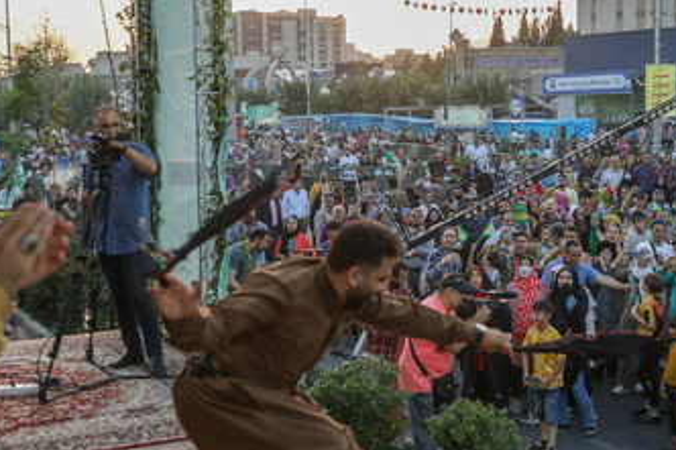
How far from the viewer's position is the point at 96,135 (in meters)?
7.02

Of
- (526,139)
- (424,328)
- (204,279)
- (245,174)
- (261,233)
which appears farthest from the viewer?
(526,139)

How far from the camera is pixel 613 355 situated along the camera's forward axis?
3.74 metres

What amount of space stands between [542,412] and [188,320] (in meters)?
5.95

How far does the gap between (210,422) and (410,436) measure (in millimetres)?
4948

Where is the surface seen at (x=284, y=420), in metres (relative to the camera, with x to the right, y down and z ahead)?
(-0.21, 0.76, 3.75)

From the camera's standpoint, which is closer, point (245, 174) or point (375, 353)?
point (375, 353)

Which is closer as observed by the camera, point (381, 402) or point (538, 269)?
point (381, 402)

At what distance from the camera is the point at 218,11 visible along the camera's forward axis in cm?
985

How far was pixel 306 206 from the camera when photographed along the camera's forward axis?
1762 cm

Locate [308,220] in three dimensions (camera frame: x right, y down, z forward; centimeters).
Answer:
(-50, -6, 1733)

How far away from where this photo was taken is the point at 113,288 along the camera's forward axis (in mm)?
7945

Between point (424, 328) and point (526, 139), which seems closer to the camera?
point (424, 328)

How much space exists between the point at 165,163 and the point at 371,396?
4587 mm

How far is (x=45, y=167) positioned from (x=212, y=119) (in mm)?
17276

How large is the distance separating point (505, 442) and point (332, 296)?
2.39 metres

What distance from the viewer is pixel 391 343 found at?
8420mm

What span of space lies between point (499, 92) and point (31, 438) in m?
51.7

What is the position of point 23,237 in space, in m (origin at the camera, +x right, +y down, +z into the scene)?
(-0.60, 0.03, 1.92)

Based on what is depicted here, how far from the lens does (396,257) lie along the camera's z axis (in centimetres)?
388

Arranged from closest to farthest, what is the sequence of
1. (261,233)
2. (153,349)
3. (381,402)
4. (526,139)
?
(381,402)
(153,349)
(261,233)
(526,139)

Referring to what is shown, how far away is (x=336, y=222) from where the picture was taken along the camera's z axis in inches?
580

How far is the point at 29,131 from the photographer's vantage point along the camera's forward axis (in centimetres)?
2537
